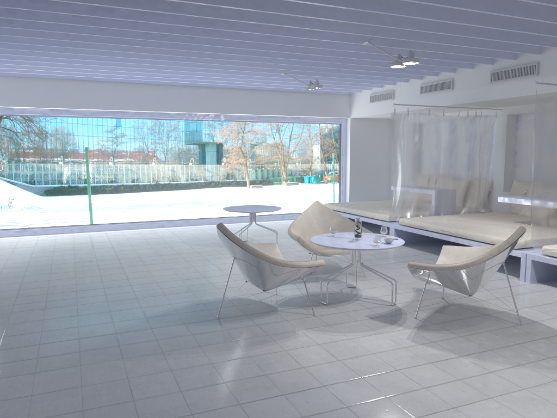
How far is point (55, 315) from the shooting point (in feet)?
12.7

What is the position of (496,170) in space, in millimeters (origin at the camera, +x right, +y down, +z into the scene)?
(3448, -606, 7617)

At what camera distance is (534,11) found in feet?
13.7

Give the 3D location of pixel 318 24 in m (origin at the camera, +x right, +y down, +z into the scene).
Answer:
(0.38, -1.74, 4.54)

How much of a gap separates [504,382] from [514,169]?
5.61 m

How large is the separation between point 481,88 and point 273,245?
402 cm

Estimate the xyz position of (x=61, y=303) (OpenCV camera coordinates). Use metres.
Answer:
(-1.89, 0.82, 4.21)

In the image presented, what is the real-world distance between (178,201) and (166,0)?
655 cm

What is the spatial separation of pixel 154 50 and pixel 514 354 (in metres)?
4.80

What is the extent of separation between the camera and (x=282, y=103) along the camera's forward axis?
355 inches

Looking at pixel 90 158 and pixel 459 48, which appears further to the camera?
pixel 90 158

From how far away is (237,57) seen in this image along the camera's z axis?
6.05 meters

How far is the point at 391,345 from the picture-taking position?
3272 millimetres

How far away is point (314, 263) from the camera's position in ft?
12.2

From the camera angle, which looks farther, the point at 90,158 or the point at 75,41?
the point at 90,158

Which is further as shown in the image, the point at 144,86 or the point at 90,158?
the point at 90,158

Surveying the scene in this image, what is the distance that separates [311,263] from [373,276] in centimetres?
163

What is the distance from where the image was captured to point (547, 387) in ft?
8.81

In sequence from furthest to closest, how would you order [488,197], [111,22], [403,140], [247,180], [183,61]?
[247,180], [488,197], [403,140], [183,61], [111,22]

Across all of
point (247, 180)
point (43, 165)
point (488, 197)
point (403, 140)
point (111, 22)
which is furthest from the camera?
point (247, 180)

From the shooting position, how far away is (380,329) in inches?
141

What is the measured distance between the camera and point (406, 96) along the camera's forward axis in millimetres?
8005

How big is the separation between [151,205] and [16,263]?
4329 millimetres
